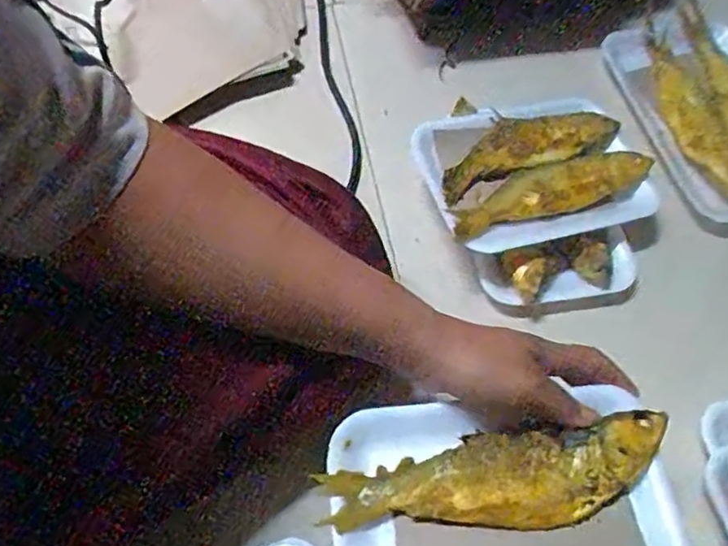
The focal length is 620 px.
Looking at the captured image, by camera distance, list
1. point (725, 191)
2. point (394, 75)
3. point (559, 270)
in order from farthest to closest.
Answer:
point (394, 75) > point (725, 191) > point (559, 270)

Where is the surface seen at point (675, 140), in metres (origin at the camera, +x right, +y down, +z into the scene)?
(0.292, -0.125, 0.577)

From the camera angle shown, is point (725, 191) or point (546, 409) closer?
point (546, 409)

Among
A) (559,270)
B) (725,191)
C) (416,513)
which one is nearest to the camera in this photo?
(416,513)

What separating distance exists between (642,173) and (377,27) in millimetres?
349

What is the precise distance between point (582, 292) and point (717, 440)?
138 millimetres

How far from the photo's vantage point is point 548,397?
0.35 meters

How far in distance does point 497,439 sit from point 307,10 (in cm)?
47.7

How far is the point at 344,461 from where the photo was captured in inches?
13.41

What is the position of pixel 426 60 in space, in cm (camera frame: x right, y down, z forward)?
(6.8, -23.0, 66.5)

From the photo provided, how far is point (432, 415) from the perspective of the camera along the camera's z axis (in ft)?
1.16

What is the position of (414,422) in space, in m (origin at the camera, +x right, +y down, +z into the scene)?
(0.029, 0.086, 0.353)

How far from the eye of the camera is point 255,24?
59.6cm

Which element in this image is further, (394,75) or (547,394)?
(394,75)

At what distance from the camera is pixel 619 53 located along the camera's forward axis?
65.1cm

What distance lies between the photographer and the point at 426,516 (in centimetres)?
33.4

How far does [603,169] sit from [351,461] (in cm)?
32.2

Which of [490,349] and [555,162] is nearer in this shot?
[490,349]

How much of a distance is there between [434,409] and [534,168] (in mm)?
237

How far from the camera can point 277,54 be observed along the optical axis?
0.58 meters

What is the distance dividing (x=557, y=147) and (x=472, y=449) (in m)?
0.28

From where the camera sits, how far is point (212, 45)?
0.61 meters

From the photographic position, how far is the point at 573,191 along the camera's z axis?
0.50 metres
